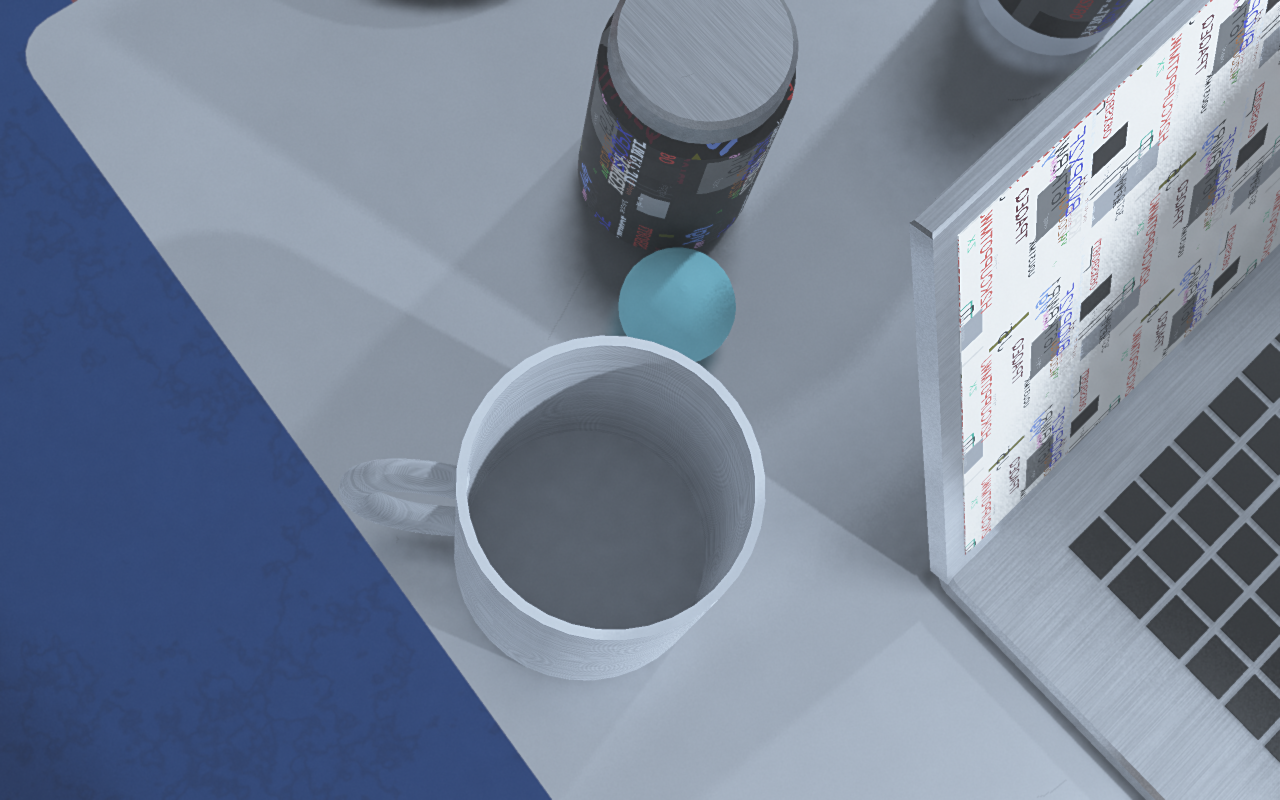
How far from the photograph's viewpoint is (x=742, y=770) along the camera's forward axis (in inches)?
24.96

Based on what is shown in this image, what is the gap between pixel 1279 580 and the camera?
657mm

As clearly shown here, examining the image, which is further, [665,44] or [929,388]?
[665,44]

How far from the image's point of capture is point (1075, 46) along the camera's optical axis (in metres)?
0.707

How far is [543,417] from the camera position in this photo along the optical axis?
62.1cm

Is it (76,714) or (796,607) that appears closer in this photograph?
(796,607)

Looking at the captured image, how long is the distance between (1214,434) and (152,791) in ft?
3.297

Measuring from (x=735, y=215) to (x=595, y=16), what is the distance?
3.88 inches

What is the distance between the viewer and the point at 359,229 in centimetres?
66.8

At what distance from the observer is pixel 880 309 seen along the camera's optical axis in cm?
68.0

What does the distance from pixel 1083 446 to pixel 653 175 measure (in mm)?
187

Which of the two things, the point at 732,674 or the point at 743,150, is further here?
the point at 732,674

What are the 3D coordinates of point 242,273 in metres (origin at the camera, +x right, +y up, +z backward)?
(-0.141, 0.045, -0.659)

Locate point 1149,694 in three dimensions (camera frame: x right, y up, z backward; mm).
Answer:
(176, -102, -643)

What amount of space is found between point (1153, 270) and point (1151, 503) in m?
0.100

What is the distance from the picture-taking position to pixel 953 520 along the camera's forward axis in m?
0.609

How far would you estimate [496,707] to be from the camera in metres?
0.631
